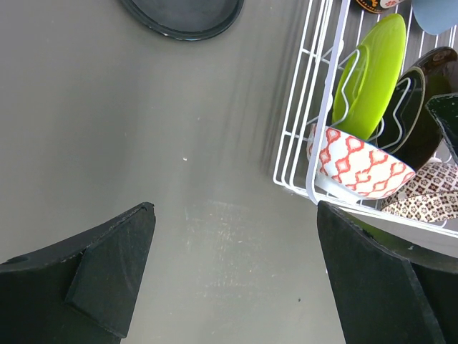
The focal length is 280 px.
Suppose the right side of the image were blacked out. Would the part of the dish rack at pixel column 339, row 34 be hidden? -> yes
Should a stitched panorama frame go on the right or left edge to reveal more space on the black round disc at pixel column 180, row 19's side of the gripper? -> left
